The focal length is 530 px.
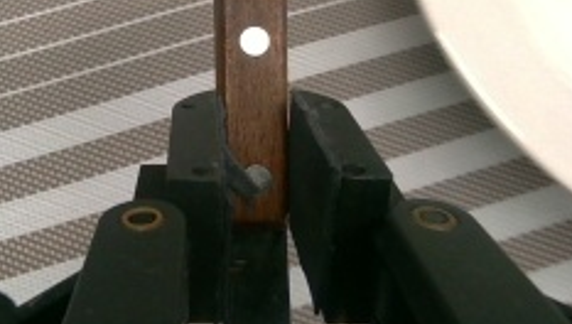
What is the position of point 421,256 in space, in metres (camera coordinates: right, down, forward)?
(0.016, 0.011, 0.068)

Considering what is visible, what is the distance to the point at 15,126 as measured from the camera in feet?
0.524

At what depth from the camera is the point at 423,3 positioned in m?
0.151

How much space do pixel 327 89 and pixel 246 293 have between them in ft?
0.329

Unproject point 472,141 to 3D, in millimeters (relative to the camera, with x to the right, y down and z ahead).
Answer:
(59, -7, 182)

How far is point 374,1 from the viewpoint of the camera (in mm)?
188

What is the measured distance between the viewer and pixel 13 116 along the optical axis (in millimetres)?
160

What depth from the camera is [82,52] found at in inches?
6.62

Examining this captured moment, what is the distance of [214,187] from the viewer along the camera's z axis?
74 mm

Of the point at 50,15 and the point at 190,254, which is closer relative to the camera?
the point at 190,254

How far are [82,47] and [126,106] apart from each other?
26mm

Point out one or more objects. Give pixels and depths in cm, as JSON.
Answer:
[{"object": "wooden handle", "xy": [249, 20], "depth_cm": 9.3}]

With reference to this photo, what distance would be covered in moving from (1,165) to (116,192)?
3.8cm

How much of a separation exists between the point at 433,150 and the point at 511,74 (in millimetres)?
34

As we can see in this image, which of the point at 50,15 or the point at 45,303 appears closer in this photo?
the point at 45,303

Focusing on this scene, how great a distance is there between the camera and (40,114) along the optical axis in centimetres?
16.2

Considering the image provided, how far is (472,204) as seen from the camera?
0.178 metres

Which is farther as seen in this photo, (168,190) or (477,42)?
(477,42)
